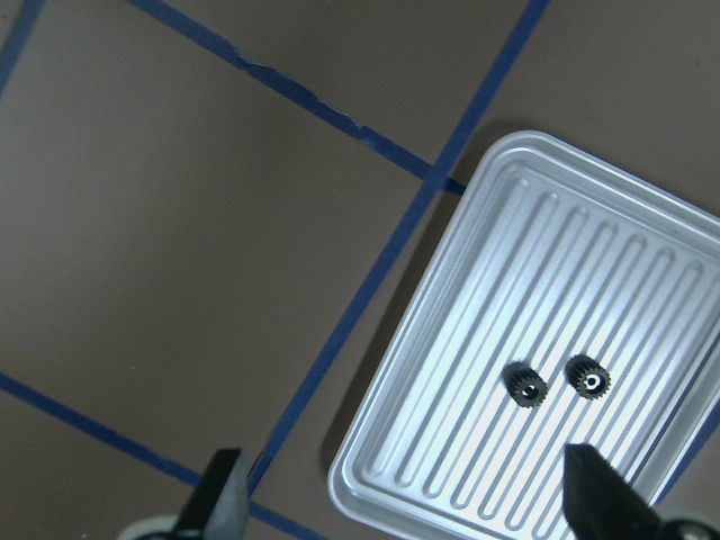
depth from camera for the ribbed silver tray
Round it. That's 30 cm.
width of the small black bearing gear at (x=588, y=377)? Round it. Roughly 2 cm.
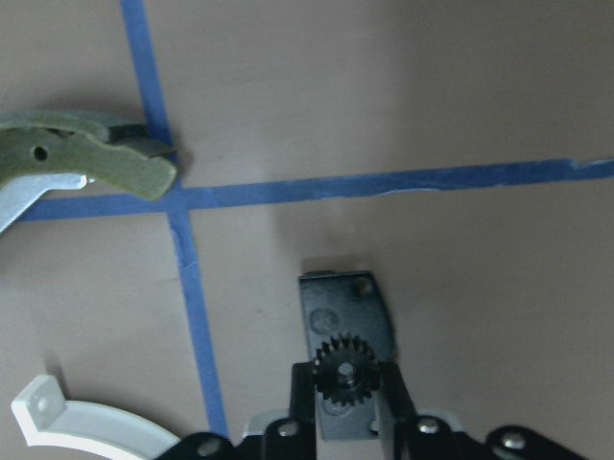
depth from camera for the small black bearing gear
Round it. That's 15 cm.
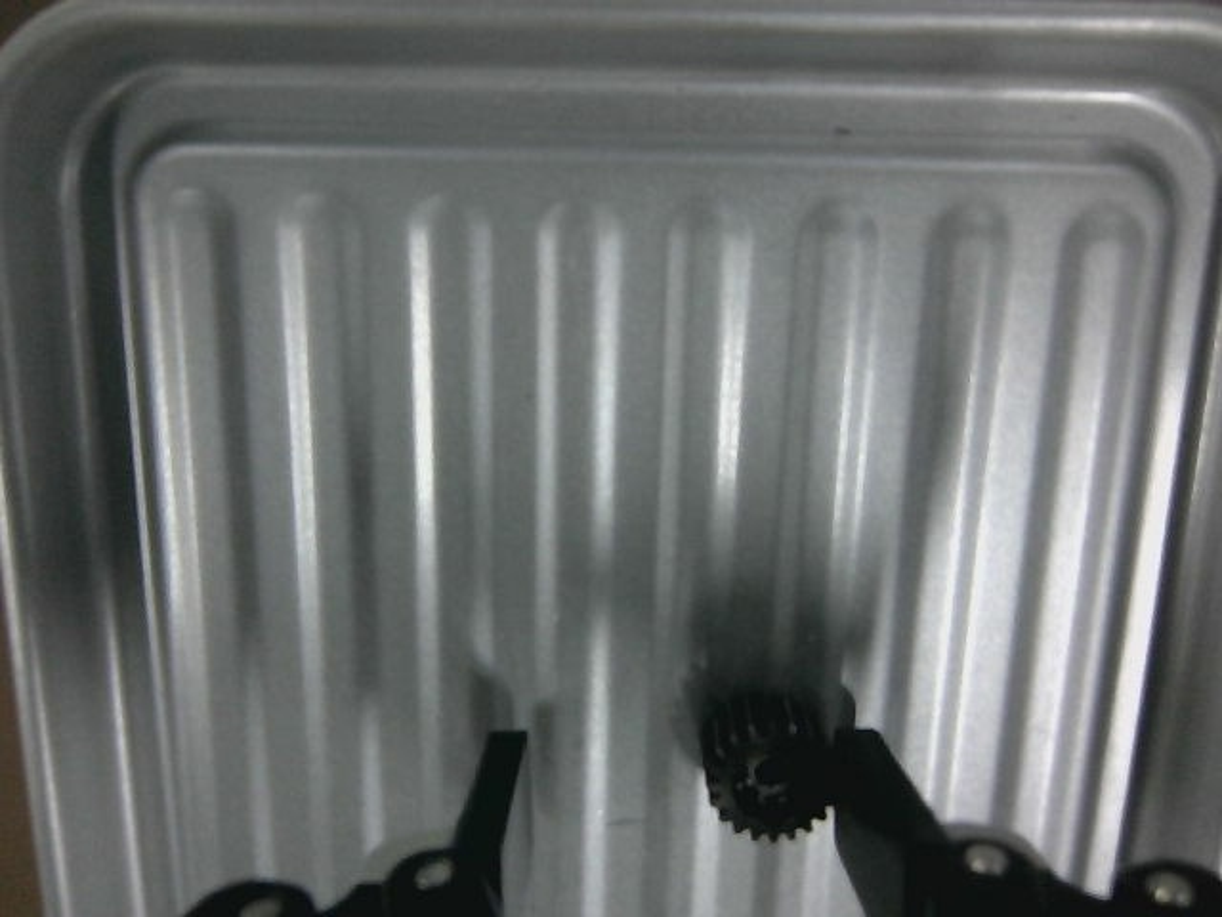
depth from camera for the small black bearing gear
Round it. That's 14 cm.
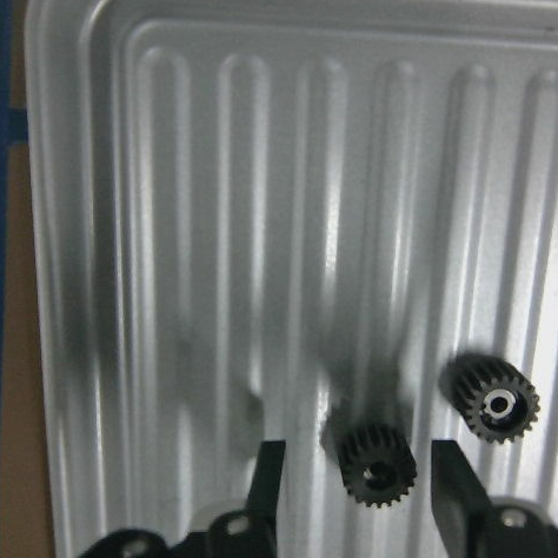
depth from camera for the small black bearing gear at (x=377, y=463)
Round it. That's 16 cm.
